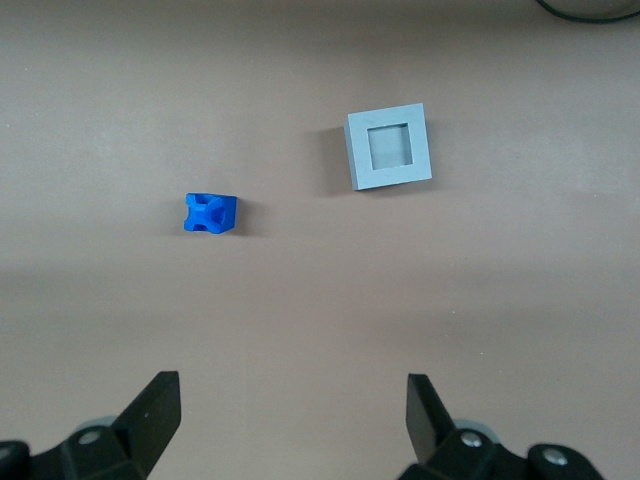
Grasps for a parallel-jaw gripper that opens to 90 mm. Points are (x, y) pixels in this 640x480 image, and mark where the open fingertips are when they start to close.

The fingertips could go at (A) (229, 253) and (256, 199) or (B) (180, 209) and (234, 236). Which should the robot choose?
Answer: B

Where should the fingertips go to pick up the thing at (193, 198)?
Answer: [[175, 213], [239, 213]]

